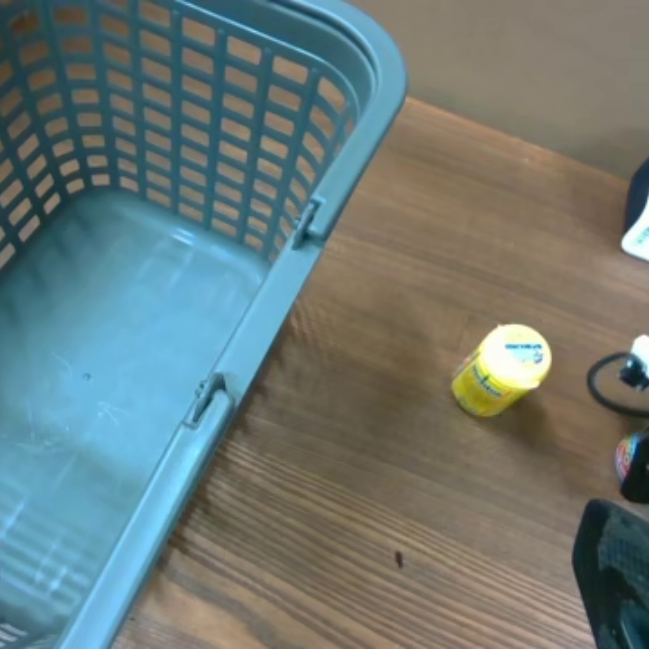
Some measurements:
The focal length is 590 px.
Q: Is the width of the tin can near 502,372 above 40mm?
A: yes
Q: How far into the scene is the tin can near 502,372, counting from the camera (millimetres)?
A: about 477mm
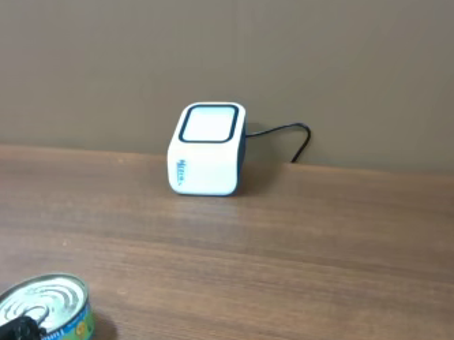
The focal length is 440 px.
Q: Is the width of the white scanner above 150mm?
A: no
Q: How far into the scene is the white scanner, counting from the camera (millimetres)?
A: about 547mm
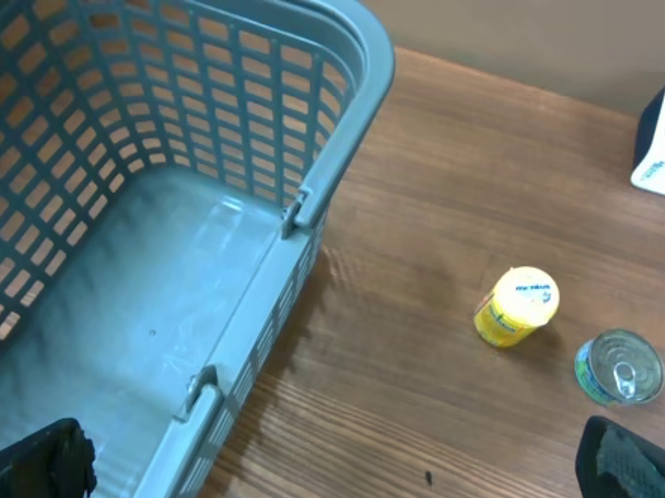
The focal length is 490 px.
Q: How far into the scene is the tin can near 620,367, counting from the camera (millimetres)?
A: about 479mm
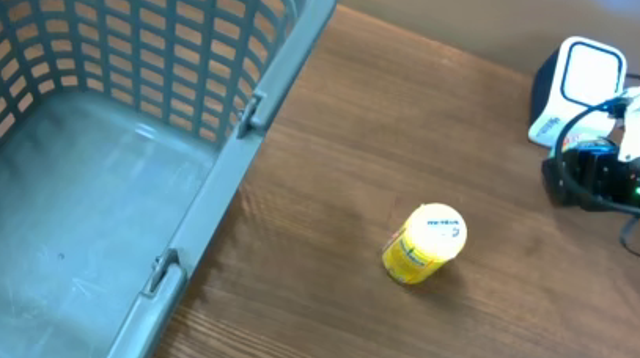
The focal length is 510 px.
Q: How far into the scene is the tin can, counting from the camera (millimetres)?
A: about 483mm
